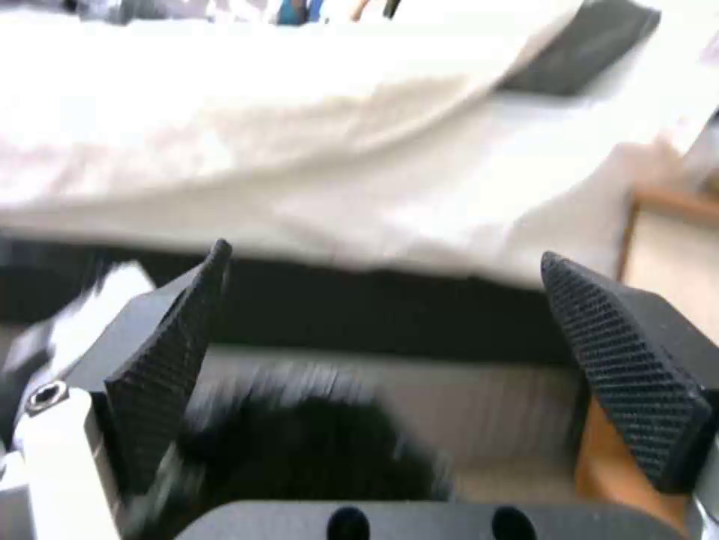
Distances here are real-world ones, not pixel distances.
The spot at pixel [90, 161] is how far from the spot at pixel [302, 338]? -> Approx. 35.3 centimetres
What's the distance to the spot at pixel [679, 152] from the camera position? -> Approx. 54.4 centimetres
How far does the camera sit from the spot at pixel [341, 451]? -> Approx. 23.8 centimetres
